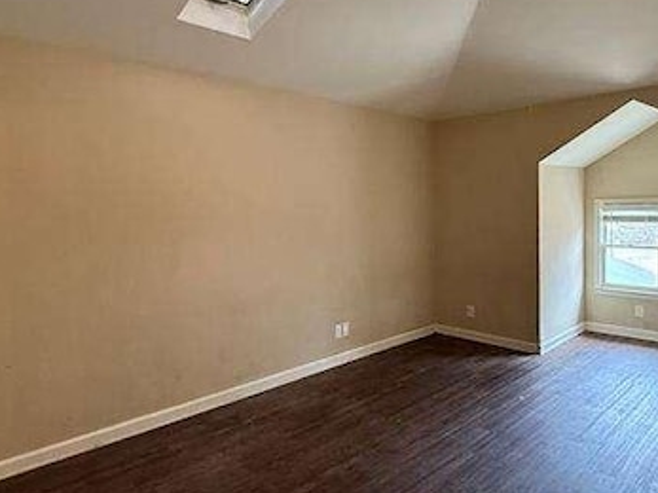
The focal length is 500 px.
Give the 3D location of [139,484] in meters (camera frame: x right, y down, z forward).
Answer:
(-1.01, 1.27, 2.83)

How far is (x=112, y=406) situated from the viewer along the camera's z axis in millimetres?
3324

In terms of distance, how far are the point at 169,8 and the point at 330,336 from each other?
3008mm

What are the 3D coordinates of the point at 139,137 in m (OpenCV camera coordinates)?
(-1.25, -0.74, 3.34)

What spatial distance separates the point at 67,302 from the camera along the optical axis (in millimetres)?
3111

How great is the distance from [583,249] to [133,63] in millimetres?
4958

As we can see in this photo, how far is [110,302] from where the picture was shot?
328 centimetres

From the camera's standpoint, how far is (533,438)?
317 centimetres

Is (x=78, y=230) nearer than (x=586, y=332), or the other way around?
(x=78, y=230)

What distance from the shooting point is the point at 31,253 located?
2.96 meters

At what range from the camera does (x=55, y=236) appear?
304 cm

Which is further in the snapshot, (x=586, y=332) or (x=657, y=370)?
(x=586, y=332)

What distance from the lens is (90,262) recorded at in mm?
3186

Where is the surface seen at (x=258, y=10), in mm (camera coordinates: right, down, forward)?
(-464, -1594, 3258)

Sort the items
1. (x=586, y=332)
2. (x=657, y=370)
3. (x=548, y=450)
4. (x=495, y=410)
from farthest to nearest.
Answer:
(x=586, y=332), (x=657, y=370), (x=495, y=410), (x=548, y=450)

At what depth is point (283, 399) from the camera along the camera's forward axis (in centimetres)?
396

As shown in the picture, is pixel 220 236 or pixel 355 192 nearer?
pixel 220 236

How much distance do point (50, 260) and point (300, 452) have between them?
188 centimetres

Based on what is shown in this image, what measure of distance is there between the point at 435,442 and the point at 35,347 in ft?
8.05

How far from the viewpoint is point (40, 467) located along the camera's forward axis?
120 inches

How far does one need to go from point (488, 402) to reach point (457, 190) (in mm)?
2457

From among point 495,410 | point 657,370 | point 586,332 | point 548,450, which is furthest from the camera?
point 586,332

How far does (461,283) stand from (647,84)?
2.61 m
